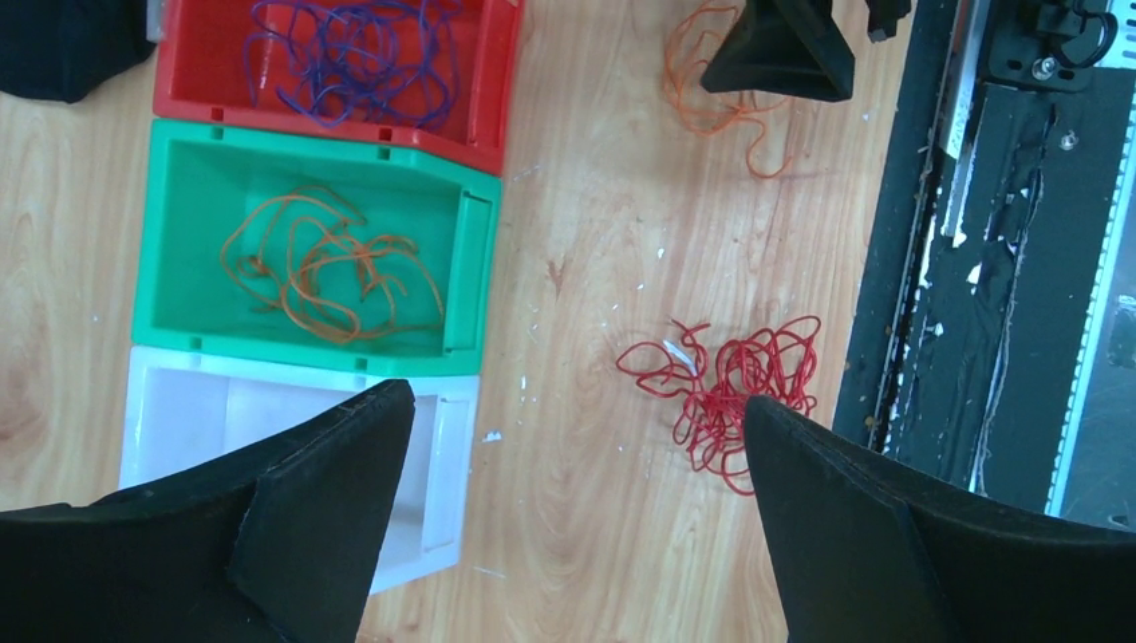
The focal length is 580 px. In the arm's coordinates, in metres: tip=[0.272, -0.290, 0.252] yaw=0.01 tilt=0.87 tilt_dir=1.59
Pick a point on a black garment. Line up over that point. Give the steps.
Black garment: pixel (73, 40)
Spot straight below the gripper: (584, 353)
Offset right in the picture ≈ -0.295 m
Offset up in the picture ≈ 0.177 m
Picture right, in the arm's axes = (cos(yaw), sin(yaw)) = (cos(0.01), sin(0.01)) = (1.000, 0.010)
Picture up, in the arm's axes = (-sin(yaw), cos(yaw)) = (-0.010, 1.000)
Move = offset right × picture right + offset up × picture up = -0.295 × (1.000, 0.010) + 0.177 × (-0.010, 1.000) = (-0.297, 0.174) m
New position = tip + move = (0.272, -0.290) + (-0.297, 0.174) = (-0.025, -0.116) m
Distance to move = √((-0.297)² + 0.174²) = 0.344 m
Lined up to begin with (within 0.02 m)? 0.344 ≥ 0.02, so no
